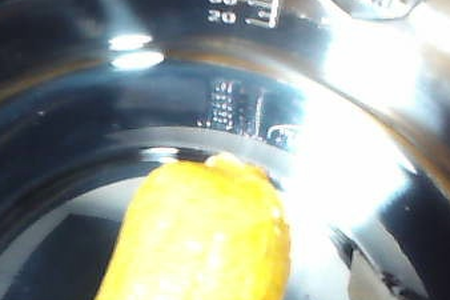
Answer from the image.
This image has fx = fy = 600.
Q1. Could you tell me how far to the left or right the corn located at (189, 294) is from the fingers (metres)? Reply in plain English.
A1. About 0.008 m to the right, I think.

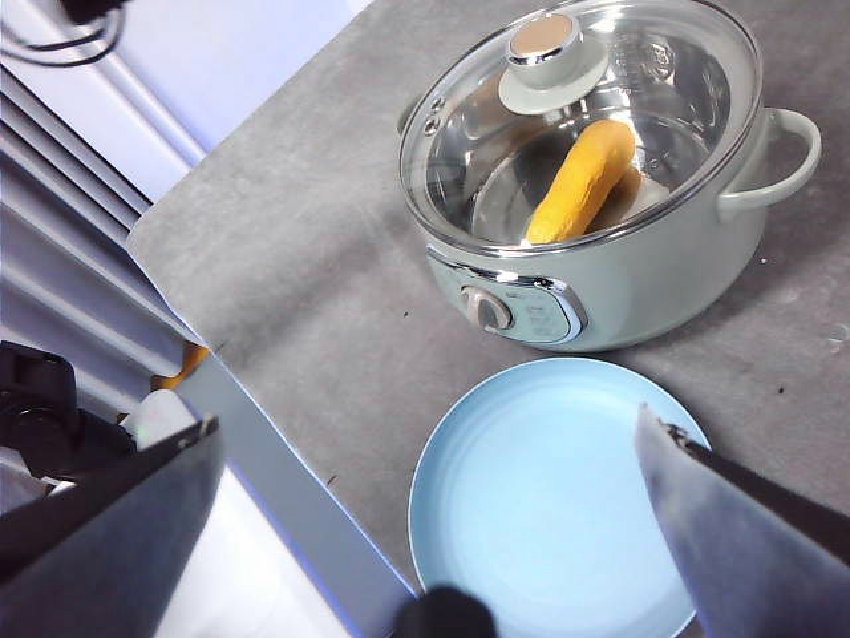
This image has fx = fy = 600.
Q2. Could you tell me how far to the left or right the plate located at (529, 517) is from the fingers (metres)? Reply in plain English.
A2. About 0.063 m to the right, I think.

